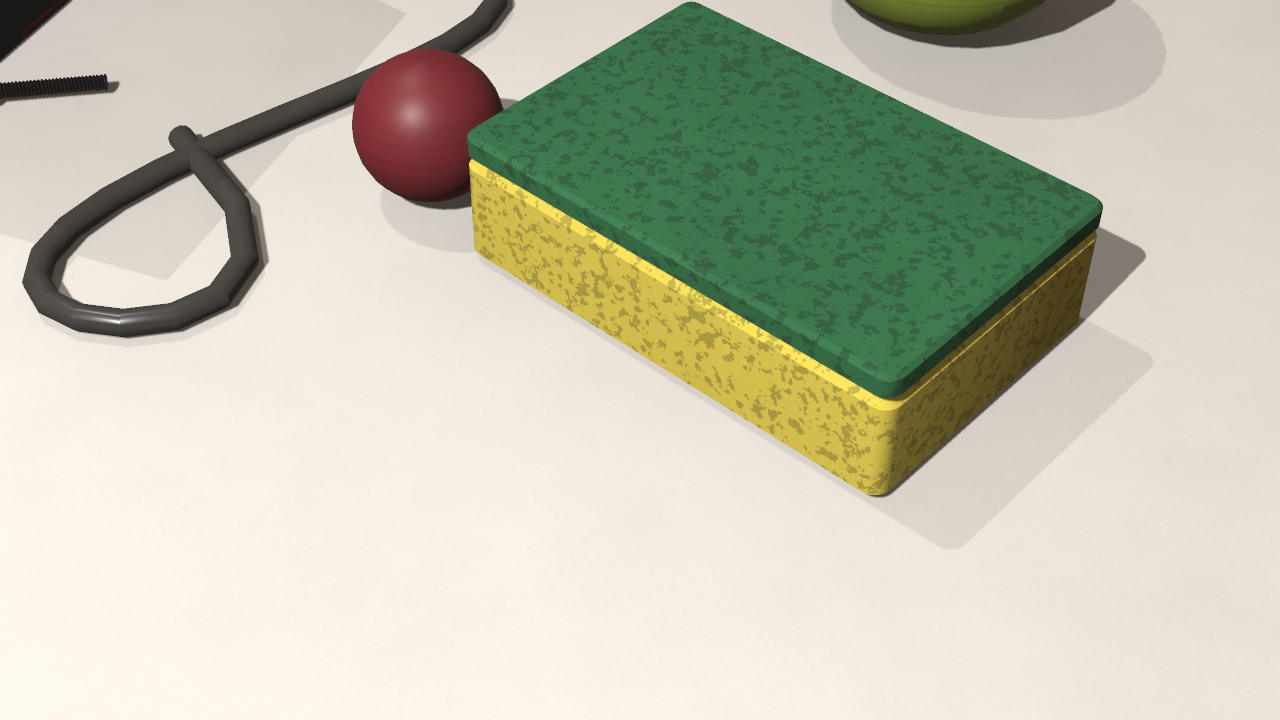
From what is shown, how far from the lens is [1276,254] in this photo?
1.330 feet

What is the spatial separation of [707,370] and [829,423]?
3.0 cm

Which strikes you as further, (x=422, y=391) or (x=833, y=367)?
(x=422, y=391)

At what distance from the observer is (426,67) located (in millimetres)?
396

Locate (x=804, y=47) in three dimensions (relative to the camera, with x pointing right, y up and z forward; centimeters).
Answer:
(4.0, 7.6, 46.3)

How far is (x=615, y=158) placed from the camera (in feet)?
1.231

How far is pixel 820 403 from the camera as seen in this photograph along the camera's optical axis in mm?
345

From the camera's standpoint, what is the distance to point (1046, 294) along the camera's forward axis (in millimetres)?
364

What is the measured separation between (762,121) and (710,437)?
0.068 m

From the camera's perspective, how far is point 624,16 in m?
0.472

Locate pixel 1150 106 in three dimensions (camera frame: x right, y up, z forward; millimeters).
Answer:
(120, 60, 445)

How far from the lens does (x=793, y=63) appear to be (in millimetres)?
401

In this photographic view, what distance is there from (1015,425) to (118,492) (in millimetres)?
171

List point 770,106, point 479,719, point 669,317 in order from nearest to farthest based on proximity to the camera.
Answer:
point 479,719, point 669,317, point 770,106

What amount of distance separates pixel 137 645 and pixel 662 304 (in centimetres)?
11.5

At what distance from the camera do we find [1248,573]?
339 millimetres

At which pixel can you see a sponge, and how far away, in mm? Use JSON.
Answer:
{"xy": [784, 238], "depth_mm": 357}

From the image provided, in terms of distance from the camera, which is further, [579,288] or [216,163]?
[216,163]
